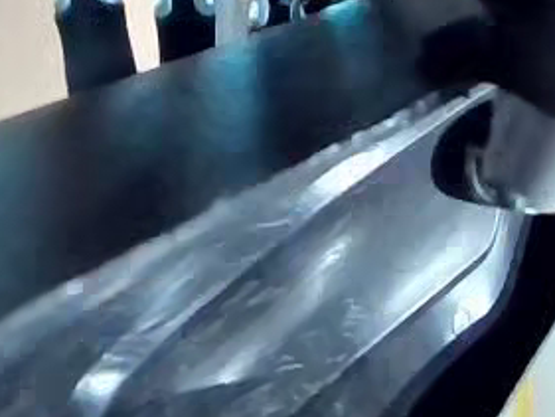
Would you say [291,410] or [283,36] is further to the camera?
[291,410]

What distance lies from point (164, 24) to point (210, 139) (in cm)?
6.5

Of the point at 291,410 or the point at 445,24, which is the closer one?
the point at 445,24

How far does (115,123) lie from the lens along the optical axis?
0.082 metres

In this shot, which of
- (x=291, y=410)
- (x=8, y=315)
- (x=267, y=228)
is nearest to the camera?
(x=8, y=315)

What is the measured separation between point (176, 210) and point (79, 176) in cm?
1.3

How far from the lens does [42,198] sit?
0.073 meters

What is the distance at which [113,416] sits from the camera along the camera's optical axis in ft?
0.421

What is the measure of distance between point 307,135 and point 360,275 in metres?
0.087

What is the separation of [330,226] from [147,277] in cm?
7.7

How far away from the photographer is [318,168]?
0.277ft

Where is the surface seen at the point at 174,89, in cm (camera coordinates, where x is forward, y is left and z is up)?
(8.8, 1.5, 1.7)

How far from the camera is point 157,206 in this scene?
75 mm

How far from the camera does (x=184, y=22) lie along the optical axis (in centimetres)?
13.9

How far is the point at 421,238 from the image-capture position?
0.178 metres

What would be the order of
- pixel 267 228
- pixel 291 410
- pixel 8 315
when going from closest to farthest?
pixel 8 315 < pixel 267 228 < pixel 291 410

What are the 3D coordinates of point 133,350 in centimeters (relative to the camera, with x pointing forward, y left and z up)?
(12.2, 2.9, -2.8)

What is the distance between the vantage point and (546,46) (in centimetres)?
7.3

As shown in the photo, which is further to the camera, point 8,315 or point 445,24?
point 445,24

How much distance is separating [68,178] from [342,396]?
0.415 ft

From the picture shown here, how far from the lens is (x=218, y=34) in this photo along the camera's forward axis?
157 millimetres

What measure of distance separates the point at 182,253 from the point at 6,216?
21mm

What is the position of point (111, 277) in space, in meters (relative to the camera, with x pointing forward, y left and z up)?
(0.067, 0.018, -0.007)
